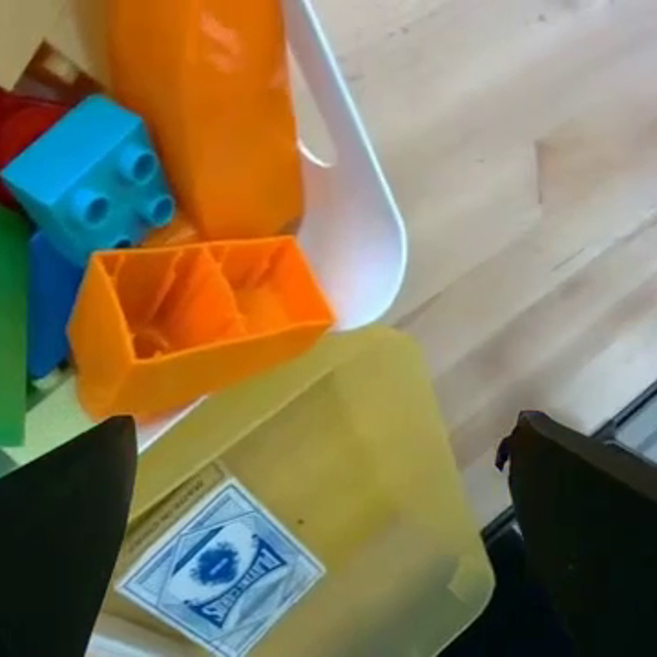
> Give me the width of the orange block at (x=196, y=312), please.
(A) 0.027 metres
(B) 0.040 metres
B
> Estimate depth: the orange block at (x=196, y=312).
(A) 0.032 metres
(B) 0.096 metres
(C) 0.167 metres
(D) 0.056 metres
C
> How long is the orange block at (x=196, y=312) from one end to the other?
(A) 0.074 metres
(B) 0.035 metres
A
